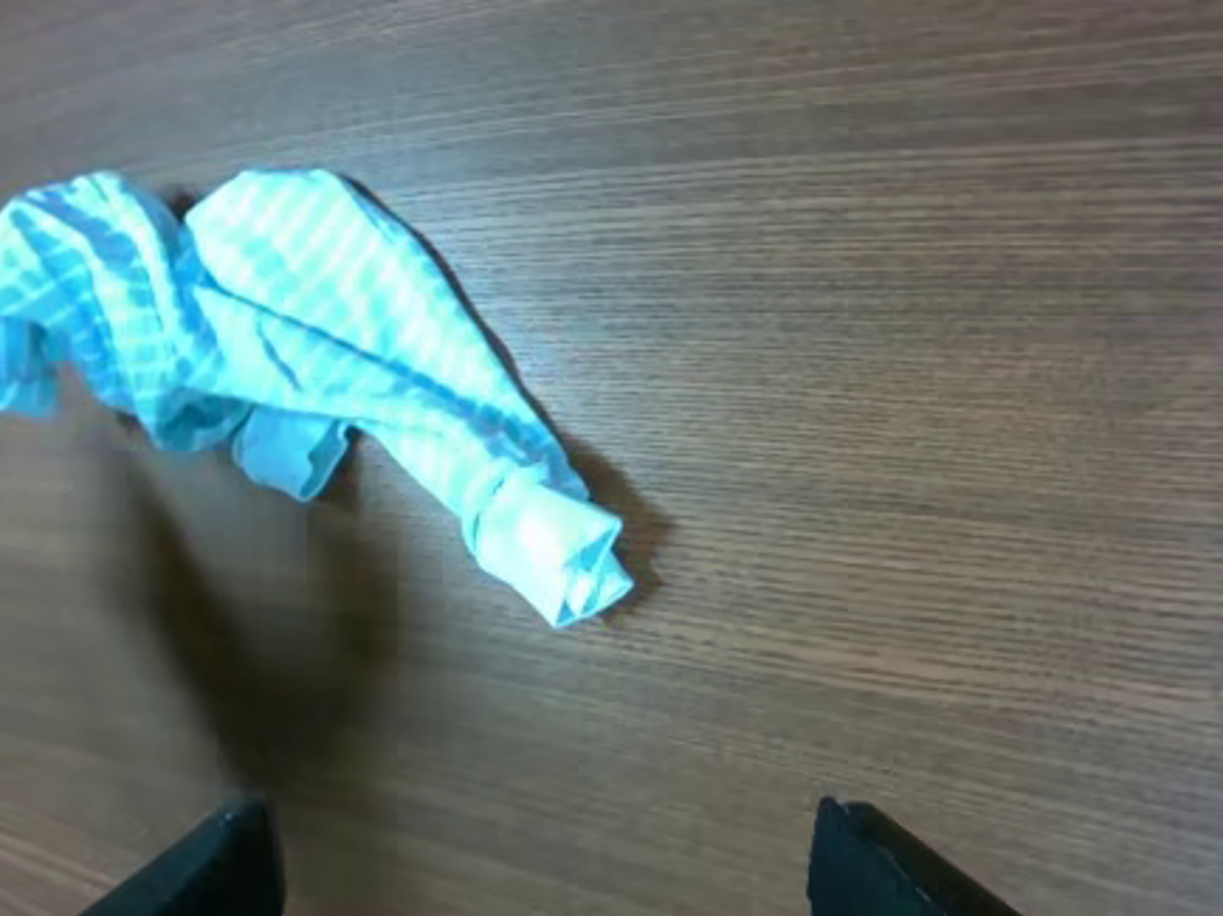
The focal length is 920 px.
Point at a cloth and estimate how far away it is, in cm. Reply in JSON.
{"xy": [260, 322], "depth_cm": 31.8}
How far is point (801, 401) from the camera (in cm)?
26.5
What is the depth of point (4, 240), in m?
0.307
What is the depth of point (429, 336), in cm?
31.0
